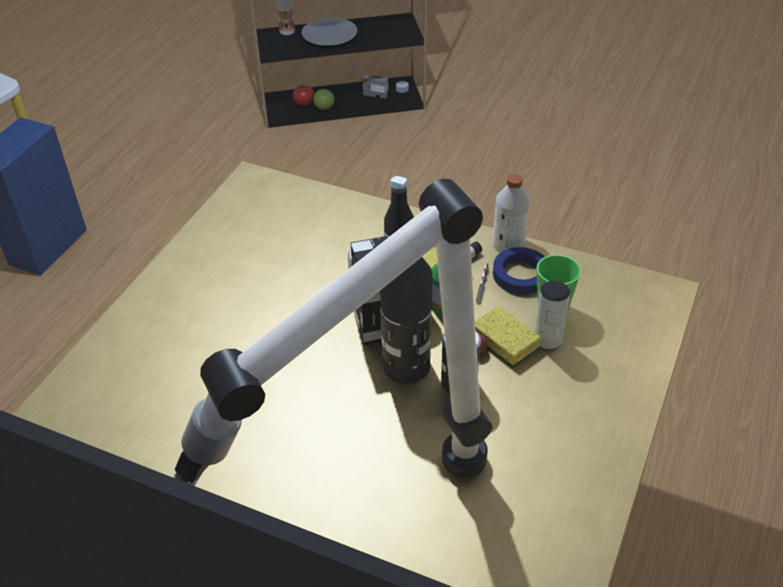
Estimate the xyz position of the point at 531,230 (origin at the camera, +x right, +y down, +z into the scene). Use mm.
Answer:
(434, -195, 2938)

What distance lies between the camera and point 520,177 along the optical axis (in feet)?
6.094

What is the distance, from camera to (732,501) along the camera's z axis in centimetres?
223.3

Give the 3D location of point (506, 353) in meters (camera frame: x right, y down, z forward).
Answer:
(0.209, 0.109, 1.725)

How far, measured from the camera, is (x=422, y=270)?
5.087 feet

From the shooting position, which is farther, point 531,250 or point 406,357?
point 531,250

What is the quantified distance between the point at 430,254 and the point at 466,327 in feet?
1.989

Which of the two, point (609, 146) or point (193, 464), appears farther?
point (609, 146)

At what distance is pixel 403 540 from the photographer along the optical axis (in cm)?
148.4

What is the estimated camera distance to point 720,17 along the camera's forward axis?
3.864m

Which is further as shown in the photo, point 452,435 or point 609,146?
point 609,146

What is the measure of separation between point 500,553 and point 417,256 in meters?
0.562

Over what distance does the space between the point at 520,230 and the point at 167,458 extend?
0.817 m

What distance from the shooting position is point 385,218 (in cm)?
181.3

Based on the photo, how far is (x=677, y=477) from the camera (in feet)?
7.493

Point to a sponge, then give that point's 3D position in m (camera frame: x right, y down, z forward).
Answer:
(507,336), at (0.213, 0.079, 1.744)

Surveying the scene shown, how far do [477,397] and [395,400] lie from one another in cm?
26.5

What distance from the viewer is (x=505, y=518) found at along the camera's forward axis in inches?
59.42
